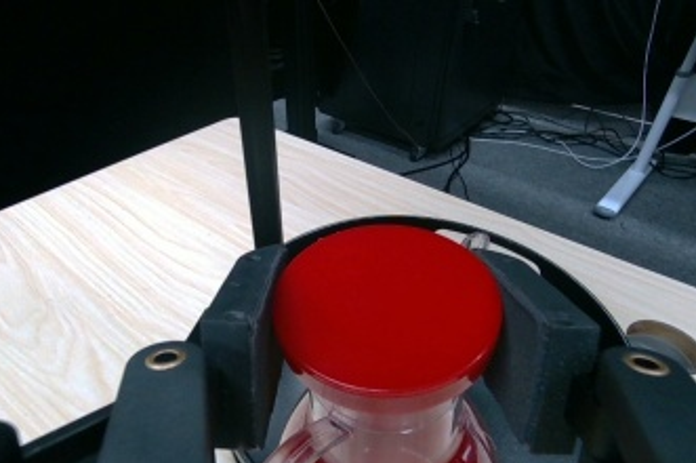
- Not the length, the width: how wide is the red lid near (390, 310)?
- 4.0 cm
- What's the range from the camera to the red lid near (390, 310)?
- 8.0 cm
